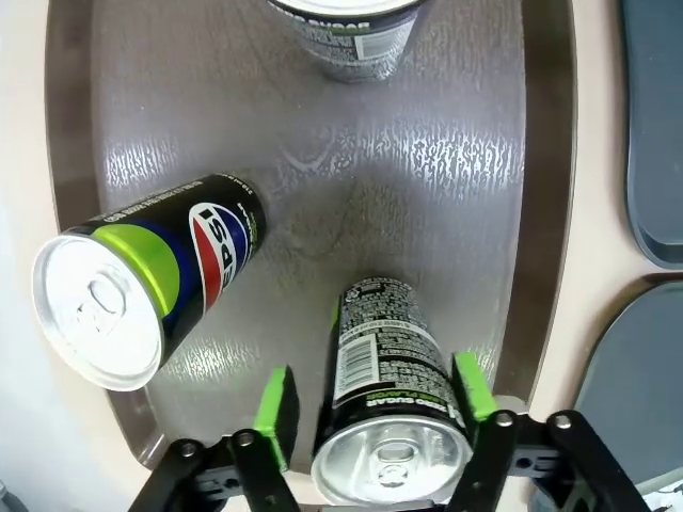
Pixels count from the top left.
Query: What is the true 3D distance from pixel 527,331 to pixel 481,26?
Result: 190 mm.
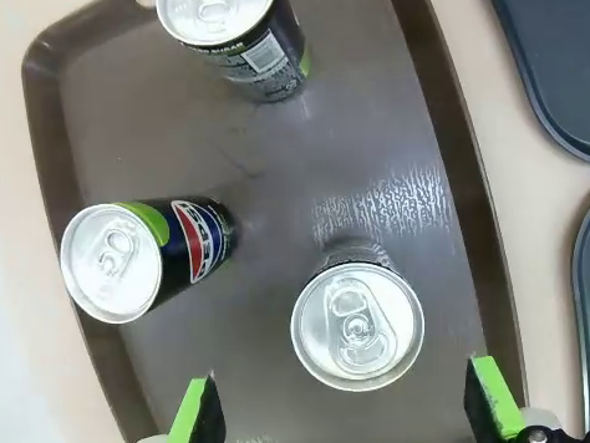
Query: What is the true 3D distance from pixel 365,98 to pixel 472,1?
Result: 112 mm.
